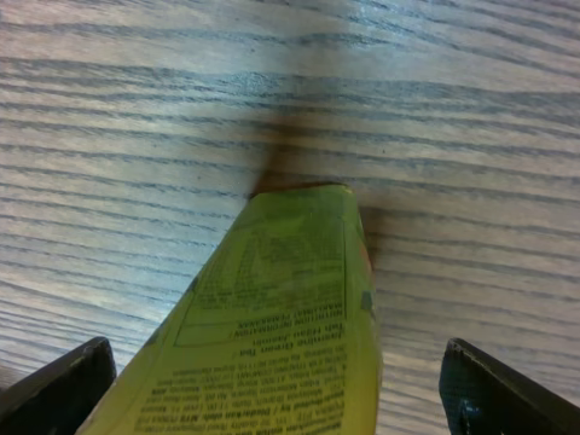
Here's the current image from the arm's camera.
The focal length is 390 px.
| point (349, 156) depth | 139 mm |
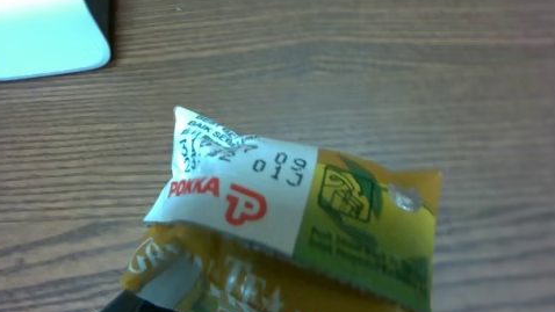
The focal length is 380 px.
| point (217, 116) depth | 209 mm |
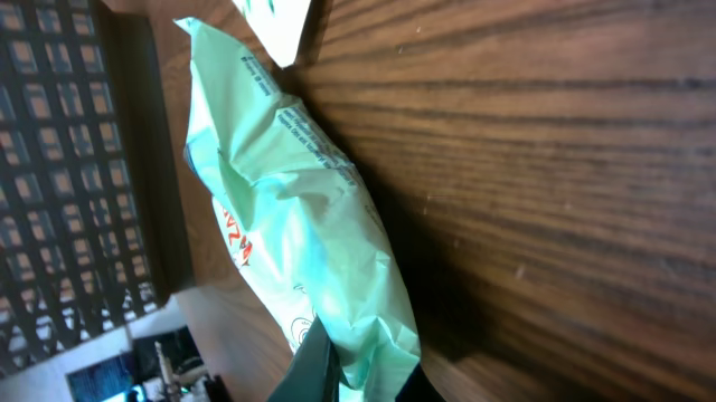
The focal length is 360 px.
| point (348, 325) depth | 70 mm |
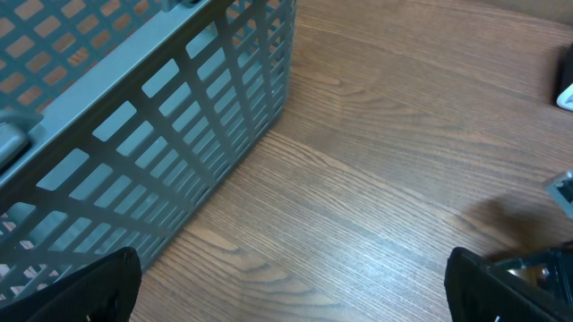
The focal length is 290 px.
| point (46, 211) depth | 158 mm |
